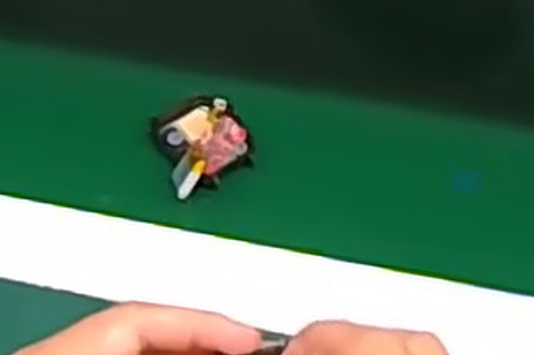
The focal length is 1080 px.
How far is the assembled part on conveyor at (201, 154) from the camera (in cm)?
51.6
